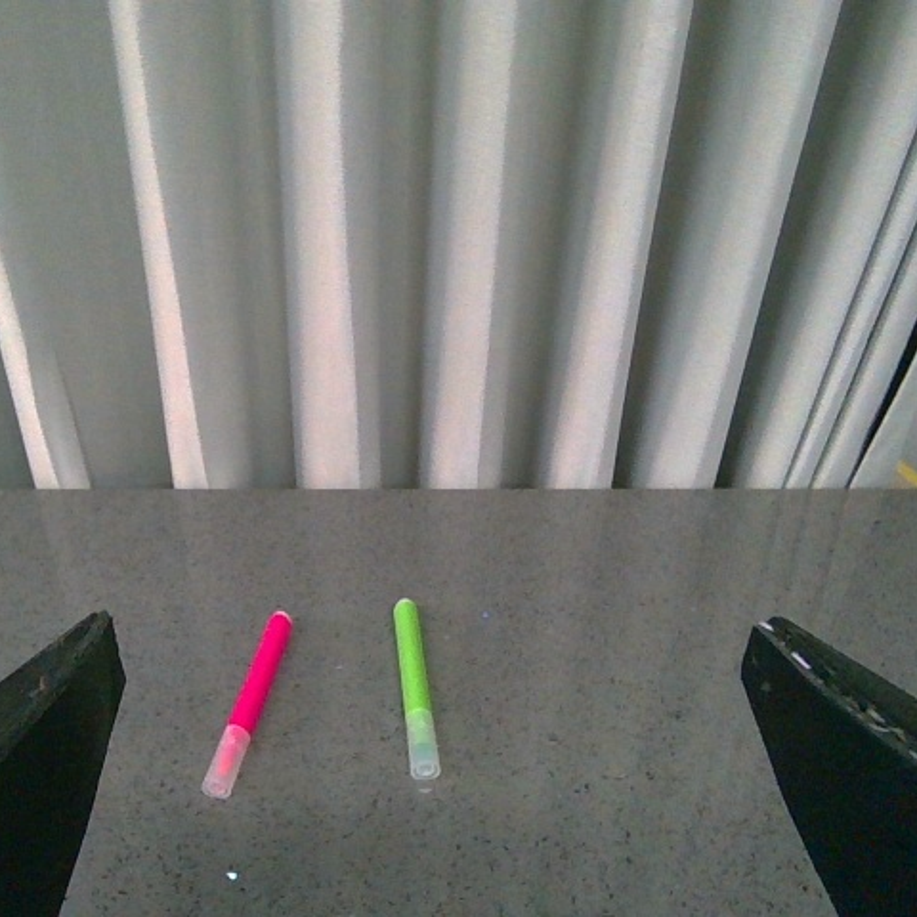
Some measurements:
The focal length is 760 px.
Operator: Along the gripper's forward direction, how far do the fingertips have left to the green marker?
(A) 23.3 cm (B) 13.3 cm (C) 40.8 cm
Robot: (A)
Operator: If I want the fingers aimed exactly at the pink pen, how do I shift them without going forward?
(A) 7.0 cm right / 26.3 cm down (B) 7.0 cm left / 26.3 cm down (C) 7.0 cm left / 26.3 cm up (D) 7.0 cm right / 26.3 cm up
Robot: (B)
Operator: sideways move needed to align with the green marker?
(A) 2.6 cm right (B) 2.6 cm left
Robot: (A)
Operator: How far forward must the end effector still travel before its fingertips draw even with the pink pen?
(A) 45.9 cm (B) 22.5 cm
Robot: (B)
Operator: What vertical offset, in the gripper frame, lies between the green marker and the gripper's approach axis?
(A) 26.3 cm up (B) 26.3 cm down
Robot: (B)
